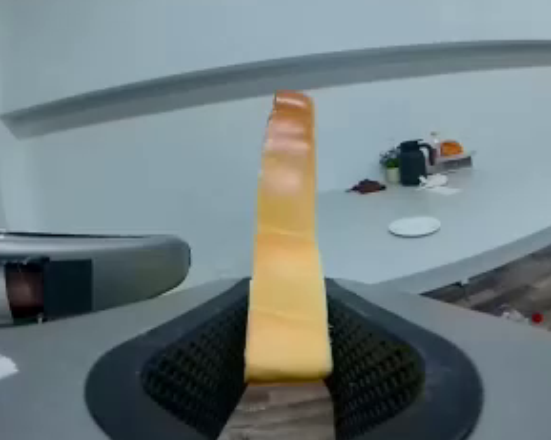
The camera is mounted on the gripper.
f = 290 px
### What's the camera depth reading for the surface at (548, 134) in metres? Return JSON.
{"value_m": 1.45}

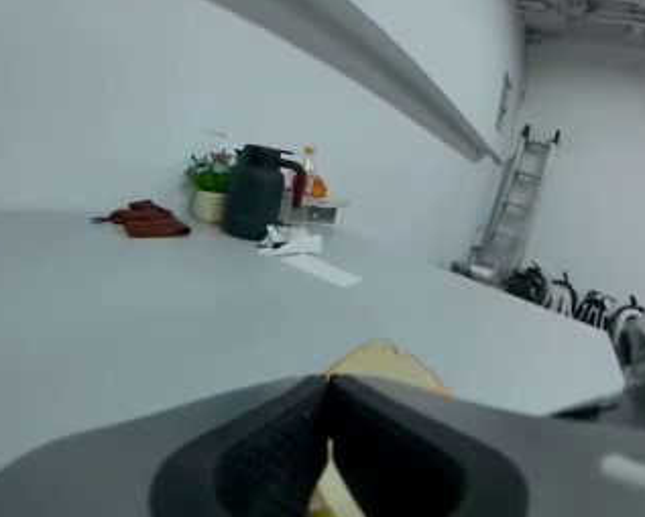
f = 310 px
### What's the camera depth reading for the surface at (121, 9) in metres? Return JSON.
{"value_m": 0.45}

